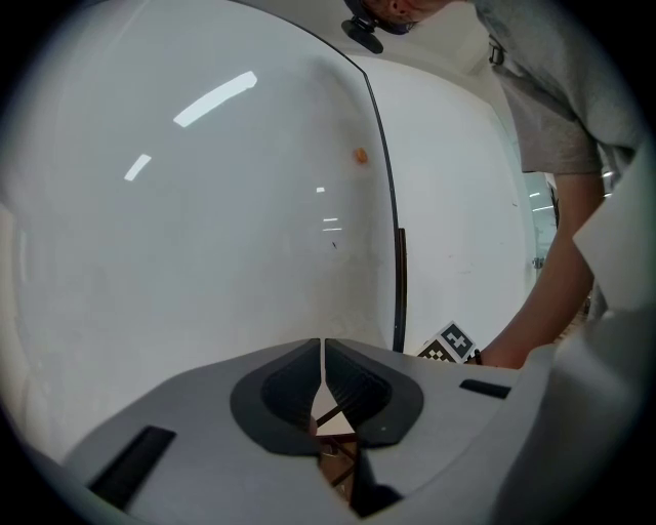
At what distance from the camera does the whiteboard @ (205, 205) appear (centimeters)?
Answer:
~10.8 cm
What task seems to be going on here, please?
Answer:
Moving a gripper near a glossy white surface
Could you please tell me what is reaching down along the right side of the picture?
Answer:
It is a person's bare arm in a short grey sleeve.
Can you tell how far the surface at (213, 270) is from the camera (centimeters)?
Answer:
~11.4 cm
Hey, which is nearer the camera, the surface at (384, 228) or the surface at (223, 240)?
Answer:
the surface at (223, 240)
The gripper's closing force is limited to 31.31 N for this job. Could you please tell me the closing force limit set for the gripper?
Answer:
31.31 N
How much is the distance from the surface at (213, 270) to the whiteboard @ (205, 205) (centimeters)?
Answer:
~5.6 cm
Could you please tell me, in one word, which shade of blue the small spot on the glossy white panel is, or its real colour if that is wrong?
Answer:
Orange
